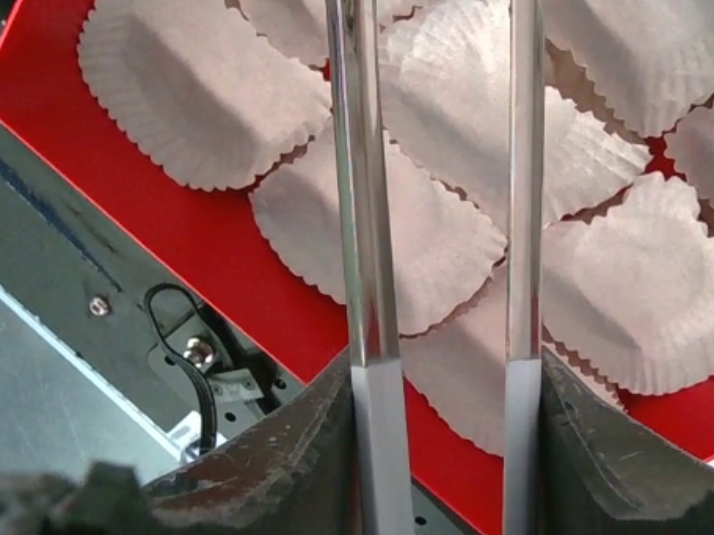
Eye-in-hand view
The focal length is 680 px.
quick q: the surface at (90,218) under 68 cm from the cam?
yes
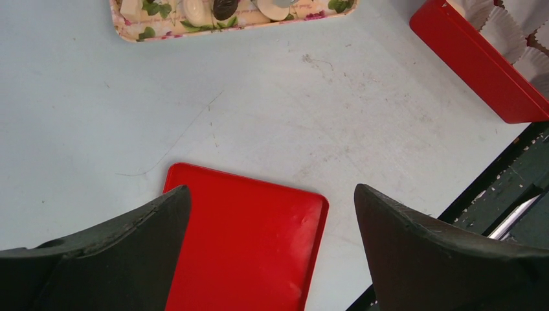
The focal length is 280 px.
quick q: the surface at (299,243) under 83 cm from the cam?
yes
